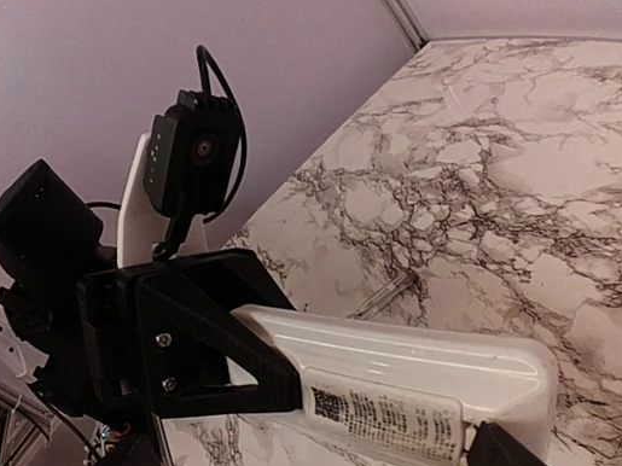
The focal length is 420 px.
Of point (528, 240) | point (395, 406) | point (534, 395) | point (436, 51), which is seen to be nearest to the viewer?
point (534, 395)

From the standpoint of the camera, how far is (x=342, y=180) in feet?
1.781

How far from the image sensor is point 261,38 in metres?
0.630

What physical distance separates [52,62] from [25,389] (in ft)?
1.859

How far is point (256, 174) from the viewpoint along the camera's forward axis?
2.275 ft

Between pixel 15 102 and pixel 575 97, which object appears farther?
pixel 15 102

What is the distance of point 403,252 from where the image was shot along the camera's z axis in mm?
388

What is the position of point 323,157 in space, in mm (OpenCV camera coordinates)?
(18, -114, 623)

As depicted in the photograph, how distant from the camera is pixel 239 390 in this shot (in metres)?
0.150

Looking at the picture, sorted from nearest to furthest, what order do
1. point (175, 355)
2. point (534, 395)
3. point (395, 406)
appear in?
point (534, 395) → point (395, 406) → point (175, 355)

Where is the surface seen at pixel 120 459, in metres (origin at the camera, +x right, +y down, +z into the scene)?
(-0.041, 0.048, 0.074)

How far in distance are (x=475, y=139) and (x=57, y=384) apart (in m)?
0.540

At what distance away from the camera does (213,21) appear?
23.10 inches

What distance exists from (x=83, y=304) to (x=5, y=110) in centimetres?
51.8

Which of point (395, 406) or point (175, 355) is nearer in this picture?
point (395, 406)

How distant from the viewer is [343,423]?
124mm

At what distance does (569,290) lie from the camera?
25.8cm

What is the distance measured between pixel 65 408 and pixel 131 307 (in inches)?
14.19

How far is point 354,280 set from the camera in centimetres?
40.5

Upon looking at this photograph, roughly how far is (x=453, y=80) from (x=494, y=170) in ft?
0.735

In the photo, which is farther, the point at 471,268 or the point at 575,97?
the point at 575,97

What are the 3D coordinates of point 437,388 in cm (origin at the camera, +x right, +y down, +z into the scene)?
(3.4, 4.1, 10.2)

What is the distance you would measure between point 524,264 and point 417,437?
0.236 m
